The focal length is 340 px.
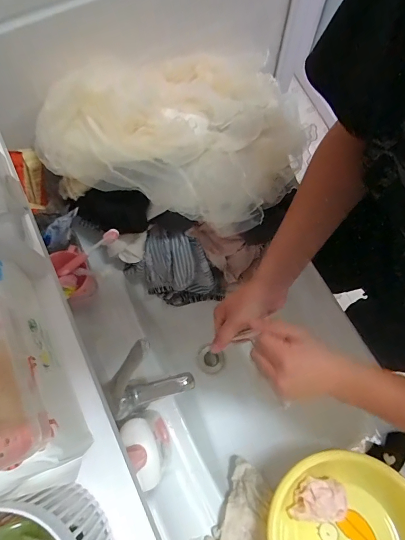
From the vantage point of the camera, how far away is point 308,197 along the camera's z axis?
1.571 ft

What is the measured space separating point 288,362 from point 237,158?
0.305 metres

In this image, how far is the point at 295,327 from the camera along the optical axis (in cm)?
42.7

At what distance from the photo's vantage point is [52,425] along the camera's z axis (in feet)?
0.691

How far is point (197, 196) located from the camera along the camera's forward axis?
1.740ft

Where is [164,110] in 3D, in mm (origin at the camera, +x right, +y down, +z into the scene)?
(-54, -229, 489)

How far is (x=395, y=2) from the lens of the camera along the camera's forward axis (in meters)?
0.316

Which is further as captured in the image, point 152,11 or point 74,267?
point 74,267

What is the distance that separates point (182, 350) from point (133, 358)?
1.027 ft

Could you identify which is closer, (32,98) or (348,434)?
(32,98)

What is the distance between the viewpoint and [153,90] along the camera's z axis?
530mm

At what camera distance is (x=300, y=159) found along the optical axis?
0.582 metres

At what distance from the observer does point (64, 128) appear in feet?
1.533

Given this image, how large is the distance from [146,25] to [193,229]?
31.3cm

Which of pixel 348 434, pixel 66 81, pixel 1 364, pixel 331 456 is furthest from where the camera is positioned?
pixel 348 434

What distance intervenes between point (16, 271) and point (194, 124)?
33.3 cm

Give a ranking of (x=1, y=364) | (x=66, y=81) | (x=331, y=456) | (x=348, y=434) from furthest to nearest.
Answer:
(x=348, y=434), (x=331, y=456), (x=66, y=81), (x=1, y=364)

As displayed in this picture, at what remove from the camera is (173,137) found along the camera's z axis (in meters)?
0.491

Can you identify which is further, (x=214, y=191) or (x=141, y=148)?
(x=214, y=191)

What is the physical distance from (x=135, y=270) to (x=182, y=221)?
0.162m

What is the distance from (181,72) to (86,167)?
0.227m

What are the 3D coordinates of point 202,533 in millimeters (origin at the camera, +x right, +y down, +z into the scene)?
(0, 421, 544)

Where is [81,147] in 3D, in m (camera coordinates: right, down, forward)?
(-0.168, -0.170, 0.471)
